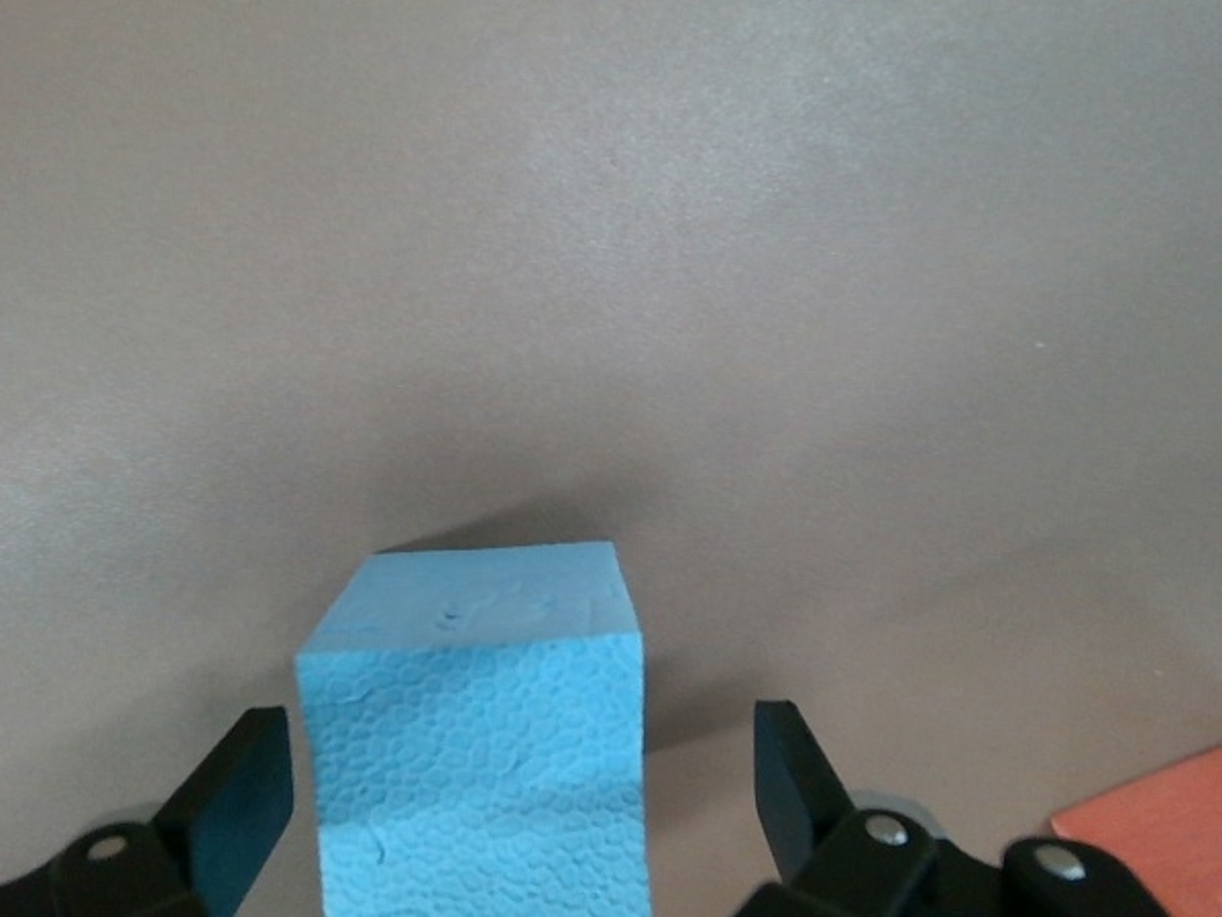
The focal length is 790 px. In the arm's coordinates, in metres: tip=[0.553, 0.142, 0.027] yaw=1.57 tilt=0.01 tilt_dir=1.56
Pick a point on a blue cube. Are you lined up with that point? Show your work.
Blue cube: at (475, 746)
Where the gripper would land: (523, 718)
Error right in the image ≈ -0.007 m
Error up in the image ≈ 0.008 m (as if seen from straight overhead; perspective puts the point's pixel below the landing spot)
Image right, in the arm's axes = (cos(yaw), sin(yaw)) = (cos(1.57), sin(1.57)) = (0.001, 1.000)
Image up, in the arm's axes = (-sin(yaw), cos(yaw)) = (-1.000, 0.001)
Move = error right * image right + error up * image up = -0.007 * (0.001, 1.000) + 0.008 * (-1.000, 0.001) = (-0.008, -0.007) m
New position = tip + move = (0.553, 0.142) + (-0.008, -0.007) = (0.545, 0.135) m
Distance to move = sqrt((-0.008)^2 + (-0.007)^2) = 0.011 m
Lined up (within 0.02 m)? 0.011 < 0.02, so yes
